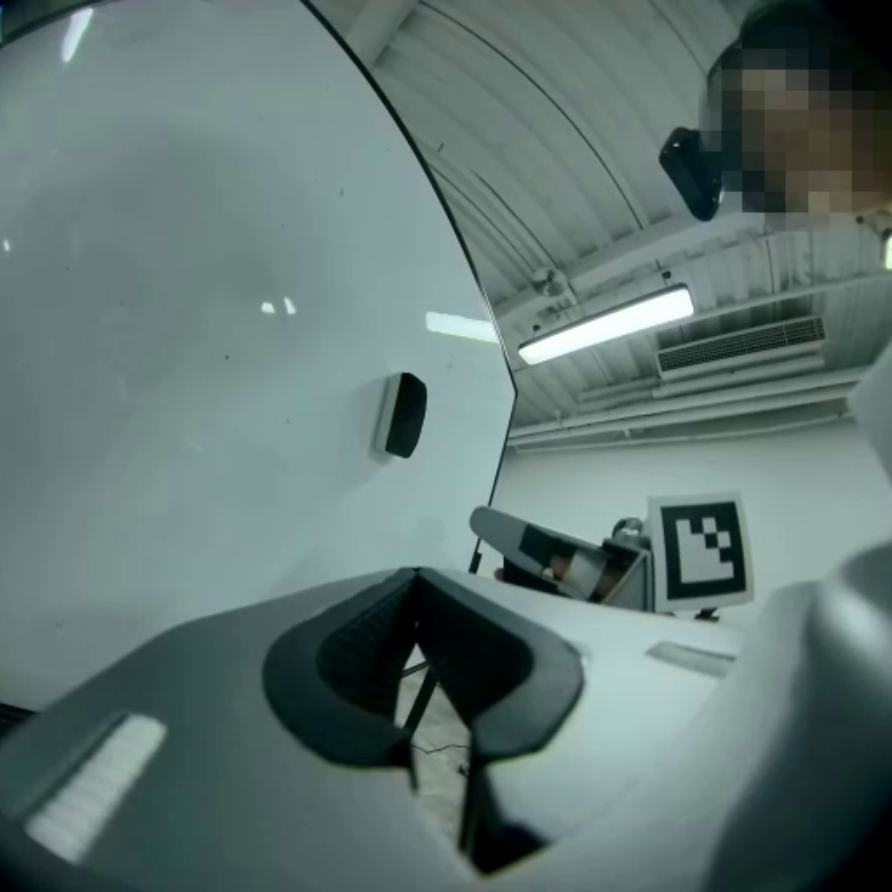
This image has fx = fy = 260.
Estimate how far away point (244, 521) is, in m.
0.20
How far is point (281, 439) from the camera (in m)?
0.23
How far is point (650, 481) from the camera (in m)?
1.75
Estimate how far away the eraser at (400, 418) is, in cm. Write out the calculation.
True span ≈ 11.2 cm
Edges: (394, 457), (409, 373)
Apparent span = sqrt((409 - 394)^2 + (457 - 373)^2) = 85 px
Distance from the camera = focal length * true span / apparent span = 260 * 11.2 / 85 = 34.3 cm
